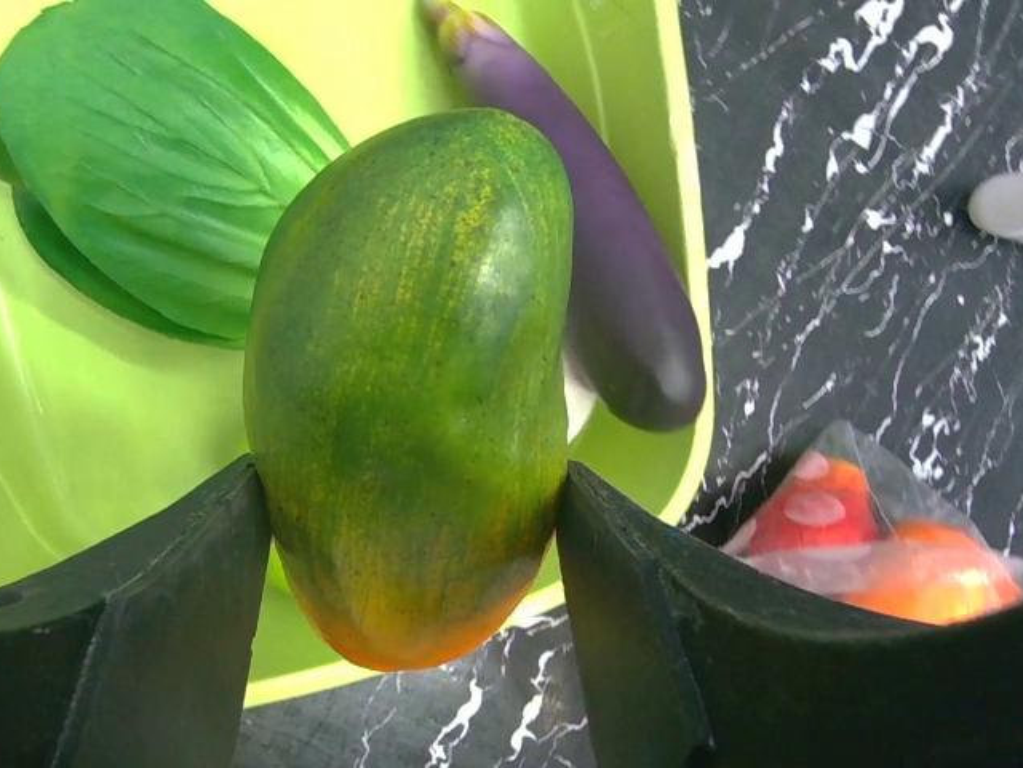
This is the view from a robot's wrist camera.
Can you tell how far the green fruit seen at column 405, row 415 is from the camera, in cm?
Estimated at 11.1 centimetres.
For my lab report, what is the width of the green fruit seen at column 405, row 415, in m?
0.057 metres wide.
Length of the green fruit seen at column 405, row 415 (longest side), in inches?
4.1 inches.
